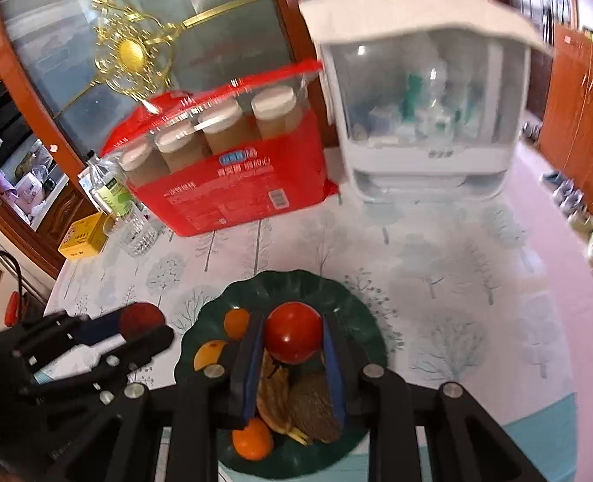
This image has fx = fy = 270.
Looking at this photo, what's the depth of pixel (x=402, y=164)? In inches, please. I'd estimate 11.9 inches.
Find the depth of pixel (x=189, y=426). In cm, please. 5.3 centimeters from the camera.
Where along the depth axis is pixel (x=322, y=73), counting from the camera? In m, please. It's 0.268 meters away.
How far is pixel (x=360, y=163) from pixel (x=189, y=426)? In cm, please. About 32.5 centimeters, straight-line.
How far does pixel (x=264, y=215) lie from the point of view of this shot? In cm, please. That's 42.0 centimeters.
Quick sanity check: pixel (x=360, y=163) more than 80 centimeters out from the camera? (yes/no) No
